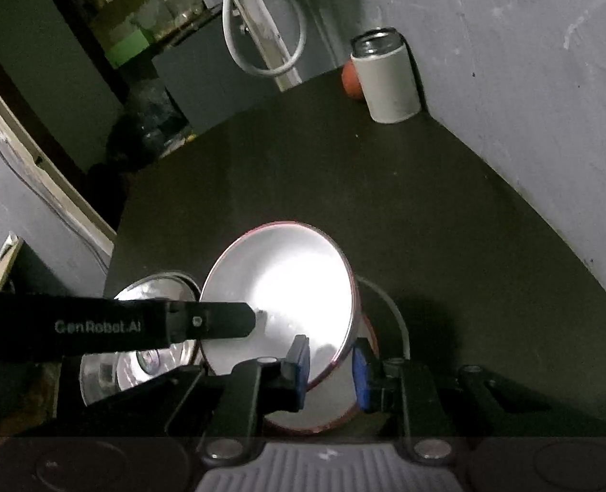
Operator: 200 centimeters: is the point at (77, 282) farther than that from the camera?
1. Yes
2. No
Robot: 2. No
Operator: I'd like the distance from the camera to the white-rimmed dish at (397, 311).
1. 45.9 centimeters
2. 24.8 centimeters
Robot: 2. 24.8 centimeters
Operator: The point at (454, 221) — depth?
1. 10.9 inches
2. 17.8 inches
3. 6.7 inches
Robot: 1. 10.9 inches
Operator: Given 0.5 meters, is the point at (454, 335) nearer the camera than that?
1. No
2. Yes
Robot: 2. Yes
